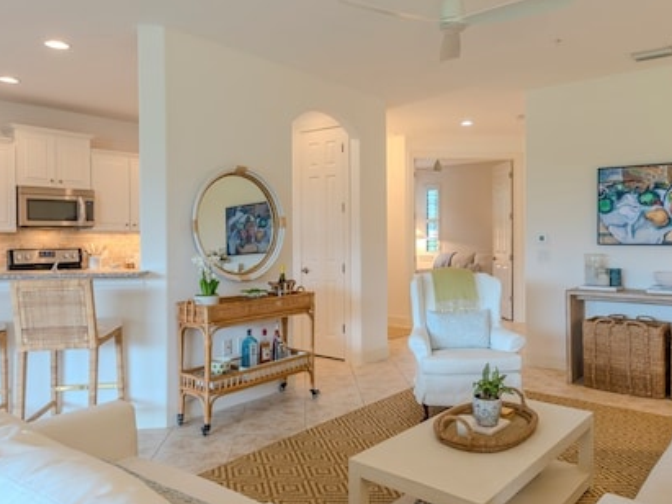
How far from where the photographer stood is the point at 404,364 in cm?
524

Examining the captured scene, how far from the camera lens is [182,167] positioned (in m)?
3.71

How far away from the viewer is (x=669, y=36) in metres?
3.55

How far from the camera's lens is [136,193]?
6.39m

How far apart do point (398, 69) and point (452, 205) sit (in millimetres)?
4988

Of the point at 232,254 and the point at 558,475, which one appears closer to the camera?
the point at 558,475

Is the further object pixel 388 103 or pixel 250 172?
pixel 388 103

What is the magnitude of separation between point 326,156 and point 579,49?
8.47 ft

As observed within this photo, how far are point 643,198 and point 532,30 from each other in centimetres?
188

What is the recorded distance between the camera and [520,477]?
1.91 m

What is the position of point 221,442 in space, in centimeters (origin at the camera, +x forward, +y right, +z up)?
(338, -70, -118)

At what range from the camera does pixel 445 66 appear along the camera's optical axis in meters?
4.22

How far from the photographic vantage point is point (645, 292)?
4165mm

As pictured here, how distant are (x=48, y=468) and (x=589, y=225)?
183 inches

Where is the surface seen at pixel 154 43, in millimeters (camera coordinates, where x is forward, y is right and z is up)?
(3590, -1196, 1386)

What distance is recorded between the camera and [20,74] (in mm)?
4720

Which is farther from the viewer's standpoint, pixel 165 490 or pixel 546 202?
pixel 546 202

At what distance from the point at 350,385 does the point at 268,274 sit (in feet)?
3.90

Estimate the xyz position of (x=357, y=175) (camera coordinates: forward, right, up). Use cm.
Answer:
(515, 22, 74)

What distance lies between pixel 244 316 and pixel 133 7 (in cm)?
207

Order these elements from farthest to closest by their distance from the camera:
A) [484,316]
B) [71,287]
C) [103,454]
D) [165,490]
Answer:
[484,316] → [71,287] → [103,454] → [165,490]

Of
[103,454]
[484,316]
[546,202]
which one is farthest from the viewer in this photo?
[546,202]

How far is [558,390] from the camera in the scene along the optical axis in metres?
4.23
